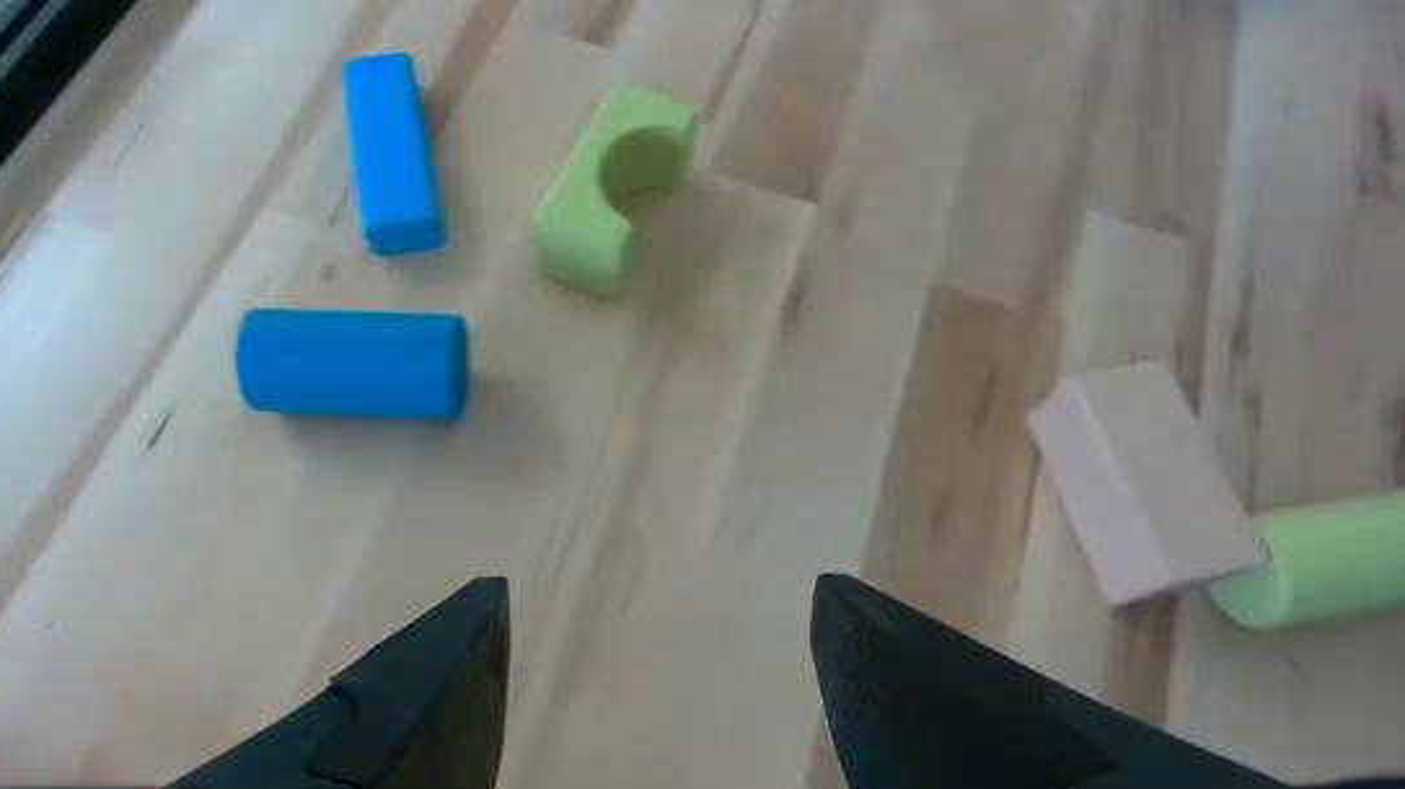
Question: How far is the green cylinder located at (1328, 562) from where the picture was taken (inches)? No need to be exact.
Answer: ~8 inches

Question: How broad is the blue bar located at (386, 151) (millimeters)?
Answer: ~27 millimeters

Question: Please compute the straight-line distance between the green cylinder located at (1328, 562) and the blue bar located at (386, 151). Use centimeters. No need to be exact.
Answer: ~30 centimeters

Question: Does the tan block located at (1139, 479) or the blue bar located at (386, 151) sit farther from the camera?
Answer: the blue bar

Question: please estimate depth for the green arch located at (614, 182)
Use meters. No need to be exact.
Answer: ~0.27 meters

